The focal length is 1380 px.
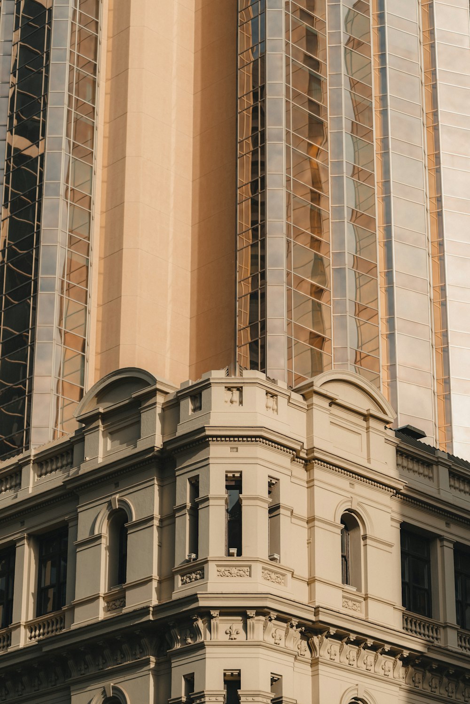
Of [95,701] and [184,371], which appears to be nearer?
[95,701]

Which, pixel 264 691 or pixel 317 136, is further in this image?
pixel 317 136

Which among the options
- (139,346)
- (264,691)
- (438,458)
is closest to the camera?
(264,691)

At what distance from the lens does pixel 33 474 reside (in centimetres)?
4703

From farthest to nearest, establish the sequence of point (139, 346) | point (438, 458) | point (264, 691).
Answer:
1. point (139, 346)
2. point (438, 458)
3. point (264, 691)

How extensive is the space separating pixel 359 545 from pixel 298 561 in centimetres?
306

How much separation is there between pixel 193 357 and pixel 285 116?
43.8ft

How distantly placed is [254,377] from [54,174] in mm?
36169

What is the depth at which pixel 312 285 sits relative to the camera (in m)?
70.9

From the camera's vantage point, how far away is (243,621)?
37750 mm

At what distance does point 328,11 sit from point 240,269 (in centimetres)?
1663

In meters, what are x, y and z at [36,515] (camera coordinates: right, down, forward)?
(-6.58, 5.45, 45.97)

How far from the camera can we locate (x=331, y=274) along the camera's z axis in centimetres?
7162

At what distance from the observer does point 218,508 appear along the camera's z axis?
1545 inches

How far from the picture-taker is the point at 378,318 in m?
72.6

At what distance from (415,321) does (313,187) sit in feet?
29.7

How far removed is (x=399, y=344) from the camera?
73062mm

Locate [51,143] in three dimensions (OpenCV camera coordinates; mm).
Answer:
(-9903, -11285, 74688)

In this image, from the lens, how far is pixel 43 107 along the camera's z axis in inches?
2992

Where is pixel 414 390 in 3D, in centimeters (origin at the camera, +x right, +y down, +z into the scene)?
(942, 202, 7250)

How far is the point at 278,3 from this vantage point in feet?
242

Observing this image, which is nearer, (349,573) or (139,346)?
(349,573)

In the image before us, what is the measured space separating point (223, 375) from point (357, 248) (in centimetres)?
3339
